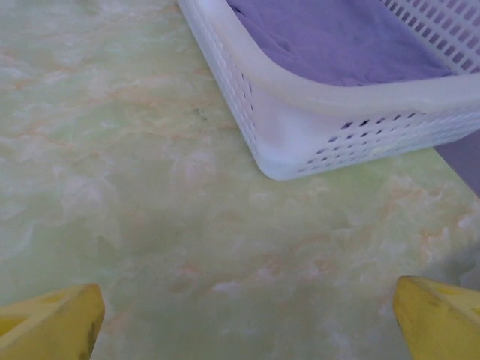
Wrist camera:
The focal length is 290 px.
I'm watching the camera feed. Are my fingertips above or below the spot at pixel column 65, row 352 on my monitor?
above
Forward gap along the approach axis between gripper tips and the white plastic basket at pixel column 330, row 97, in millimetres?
39
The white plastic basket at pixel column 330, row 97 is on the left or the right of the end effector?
right
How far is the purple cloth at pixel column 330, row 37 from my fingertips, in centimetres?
26.6
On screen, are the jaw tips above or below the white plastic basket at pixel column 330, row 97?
below
